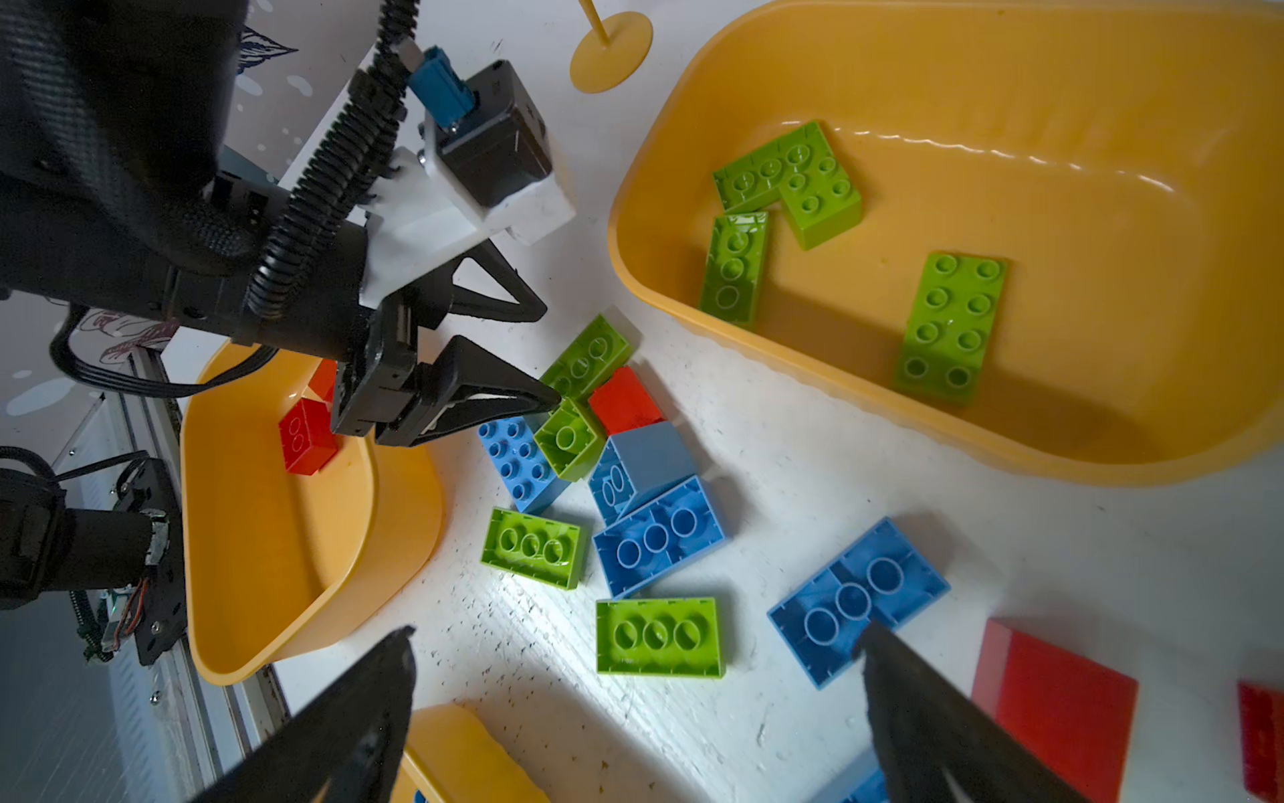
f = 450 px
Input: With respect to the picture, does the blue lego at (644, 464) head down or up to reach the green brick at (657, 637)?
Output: Down
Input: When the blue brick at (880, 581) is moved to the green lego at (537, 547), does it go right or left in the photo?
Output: Left
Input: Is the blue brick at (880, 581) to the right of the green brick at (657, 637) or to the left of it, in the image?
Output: Right
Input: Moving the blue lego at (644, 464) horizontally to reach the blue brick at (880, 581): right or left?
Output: Right
